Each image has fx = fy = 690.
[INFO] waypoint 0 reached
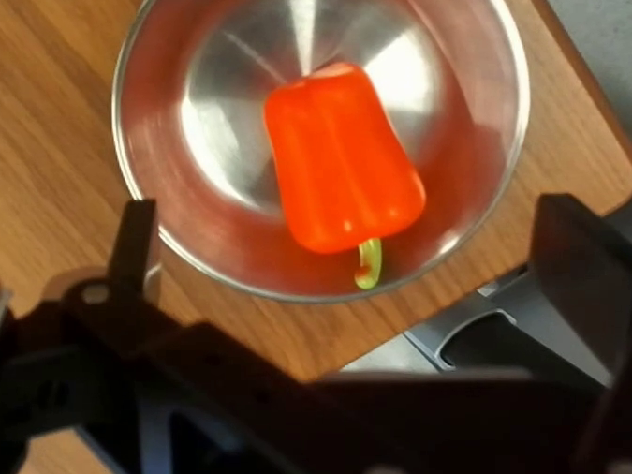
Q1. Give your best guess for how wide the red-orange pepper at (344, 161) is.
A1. 4.5 cm.

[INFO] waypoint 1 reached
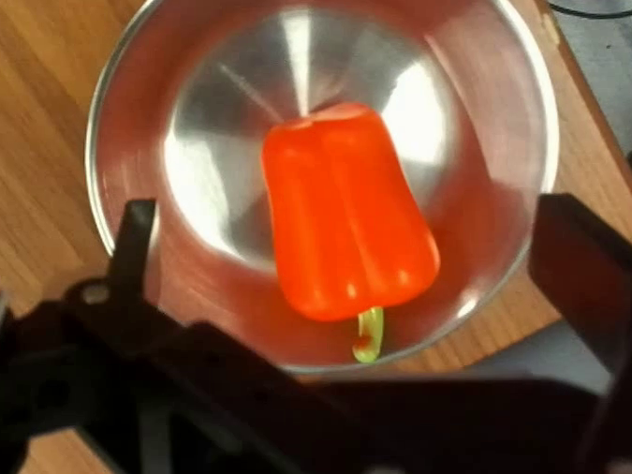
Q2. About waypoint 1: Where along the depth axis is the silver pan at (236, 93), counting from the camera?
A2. 22.1 cm.

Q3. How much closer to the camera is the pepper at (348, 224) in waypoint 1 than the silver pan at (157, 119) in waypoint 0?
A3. 5.8 cm.

